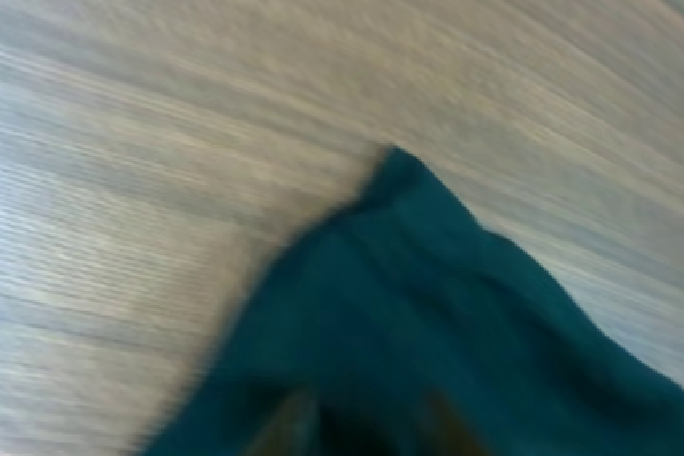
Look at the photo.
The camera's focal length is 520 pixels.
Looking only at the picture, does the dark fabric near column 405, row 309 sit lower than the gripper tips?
no
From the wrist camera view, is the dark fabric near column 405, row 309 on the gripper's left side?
no
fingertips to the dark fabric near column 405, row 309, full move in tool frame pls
0.6 inches to the right, 2.4 inches down, 4.7 inches forward
